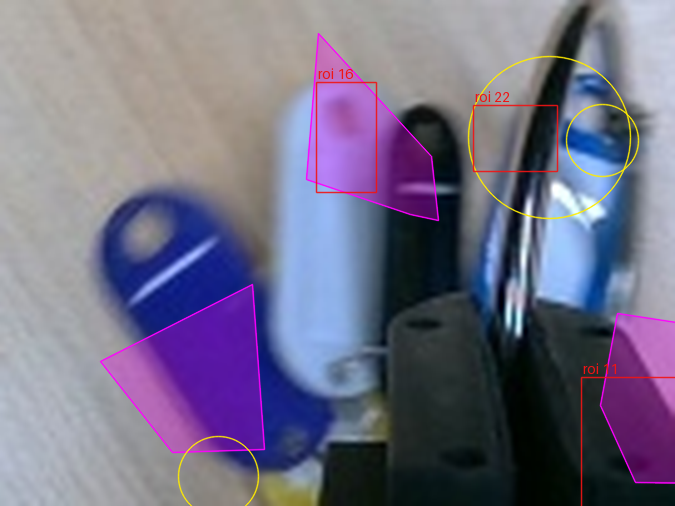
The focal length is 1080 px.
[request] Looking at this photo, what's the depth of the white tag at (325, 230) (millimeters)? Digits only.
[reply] 159
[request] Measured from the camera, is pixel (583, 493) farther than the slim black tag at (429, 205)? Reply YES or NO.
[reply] NO
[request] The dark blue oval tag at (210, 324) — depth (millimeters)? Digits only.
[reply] 161
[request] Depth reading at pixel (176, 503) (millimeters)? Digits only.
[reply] 173
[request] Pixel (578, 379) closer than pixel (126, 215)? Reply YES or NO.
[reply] YES
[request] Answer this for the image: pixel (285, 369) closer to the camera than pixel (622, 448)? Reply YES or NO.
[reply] NO
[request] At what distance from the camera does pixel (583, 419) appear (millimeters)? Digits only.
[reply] 86
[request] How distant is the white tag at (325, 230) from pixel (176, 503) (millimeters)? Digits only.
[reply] 52
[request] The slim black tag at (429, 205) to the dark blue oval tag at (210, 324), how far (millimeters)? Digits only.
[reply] 37
